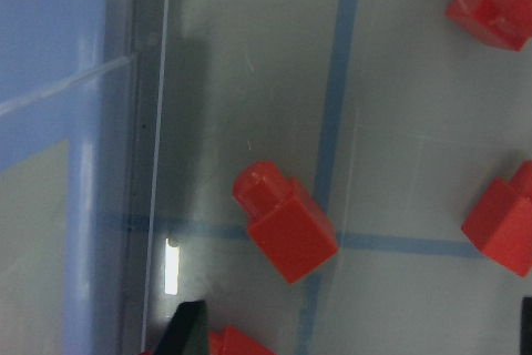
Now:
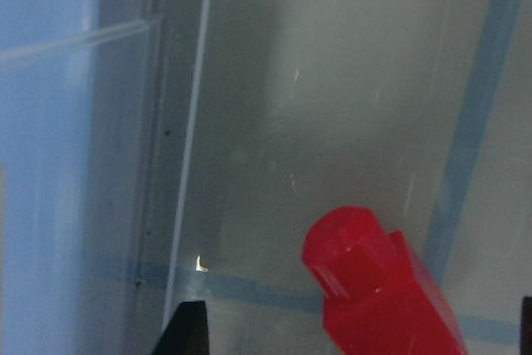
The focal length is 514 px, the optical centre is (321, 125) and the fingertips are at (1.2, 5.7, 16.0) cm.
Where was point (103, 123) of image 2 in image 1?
[103, 122]
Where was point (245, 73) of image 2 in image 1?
[190, 84]
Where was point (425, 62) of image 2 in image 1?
[299, 71]
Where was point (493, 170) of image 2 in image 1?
[351, 136]
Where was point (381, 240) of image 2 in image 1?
[279, 178]
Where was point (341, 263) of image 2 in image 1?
[253, 191]
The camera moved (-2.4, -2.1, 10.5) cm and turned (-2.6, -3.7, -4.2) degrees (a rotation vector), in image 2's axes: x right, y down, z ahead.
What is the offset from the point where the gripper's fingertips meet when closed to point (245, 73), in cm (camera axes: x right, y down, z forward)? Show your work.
Match in image 1: (190, 84)
Lens distortion: small
Without the rotation = (190, 84) rotated by (2.6, 3.7, 4.2) degrees = (228, 53)
Shift in y = 53 - 73 = -20 px
Pixels from centre = 53 - 125 = -72 px
Depth = (focal length · move down - pixels from centre · move ahead) / shift = (514 · (-2.1) - (-72) · 10.5) / (-20) = (-1079.4 - (-756)) / (-20) = -323.4 / (-20) = 16.2 cm
Right of the camera = (x - centre x) · depth / focal length = (245 - 321) · 16.2 / 514 = -2.4 cm
Down from the camera = (y - centre y) · depth / focal length = (73 - 125) · 16.2 / 514 = -1.6 cm
Offset = (right, down, depth) - fingertips = (-2.4, -1.6, 16.2) - (1.2, 5.7, 16.0) = (-3.6, -7.3, 0.2) cm
Between the fingers? no
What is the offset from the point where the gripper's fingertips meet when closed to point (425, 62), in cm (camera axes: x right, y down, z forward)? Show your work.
Match in image 1: (299, 71)
Lens distortion: small
Without the rotation = (299, 71) rotated by (2.6, 3.7, 4.2) degrees = (337, 47)
Shift in x = 337 - 425 = -88 px
Pixels from centre = 337 - 321 = 16 px
Depth = (focal length · move right - pixels from centre · move ahead) / shift = (514 · (-2.4) - 16 · 10.5) / (-88) = (-1233.6 - 168) / (-88) = -1401.6 / (-88) = 15.9 cm
Right of the camera = (x - centre x) · depth / focal length = (425 - 321) · 15.9 / 514 = 3.2 cm
Down from the camera = (y - centre y) · depth / focal length = (62 - 125) · 15.9 / 514 = -1.9 cm
Offset = (right, down, depth) - fingertips = (3.2, -1.9, 15.9) - (1.2, 5.7, 16.0) = (2.0, -7.6, -0.1) cm
Between the fingers? no
